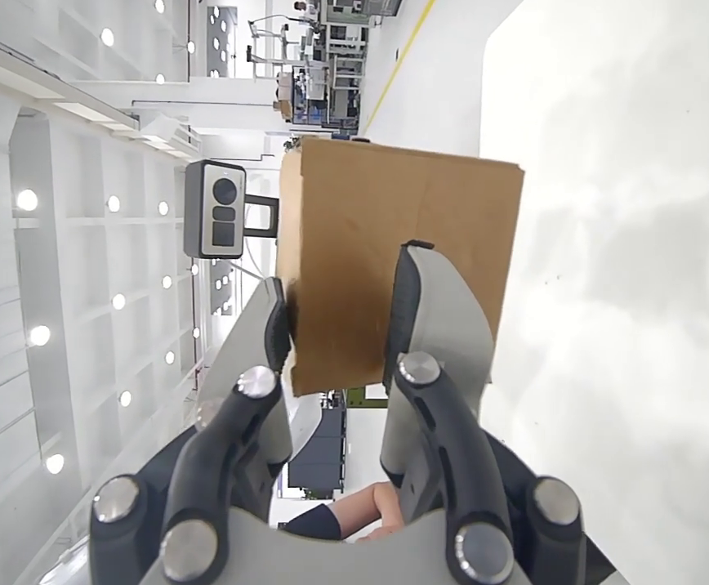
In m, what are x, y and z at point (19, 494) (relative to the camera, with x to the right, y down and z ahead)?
(-3.267, 1.972, 3.654)

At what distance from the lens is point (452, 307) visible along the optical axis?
100 mm

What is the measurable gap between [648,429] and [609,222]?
17.9cm

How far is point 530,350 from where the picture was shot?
18.81 inches

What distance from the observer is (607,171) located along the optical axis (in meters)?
0.34

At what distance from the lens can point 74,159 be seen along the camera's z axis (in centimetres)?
414.7

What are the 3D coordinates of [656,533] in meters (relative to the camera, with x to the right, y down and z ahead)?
(0.245, 0.196, 0.297)

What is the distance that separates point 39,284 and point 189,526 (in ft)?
16.66

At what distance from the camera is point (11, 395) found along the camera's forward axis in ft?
11.97

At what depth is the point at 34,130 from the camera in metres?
3.77

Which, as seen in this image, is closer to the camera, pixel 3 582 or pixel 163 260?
pixel 3 582

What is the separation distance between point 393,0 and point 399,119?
0.86 m

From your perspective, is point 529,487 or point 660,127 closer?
point 529,487

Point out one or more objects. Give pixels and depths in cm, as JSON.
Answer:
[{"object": "carton", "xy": [369, 225], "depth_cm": 12.7}]

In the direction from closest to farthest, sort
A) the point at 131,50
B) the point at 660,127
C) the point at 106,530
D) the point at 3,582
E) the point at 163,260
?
the point at 106,530 → the point at 660,127 → the point at 3,582 → the point at 131,50 → the point at 163,260

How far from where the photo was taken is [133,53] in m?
4.64

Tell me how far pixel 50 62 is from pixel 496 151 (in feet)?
16.27

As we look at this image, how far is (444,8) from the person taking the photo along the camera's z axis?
1962 millimetres
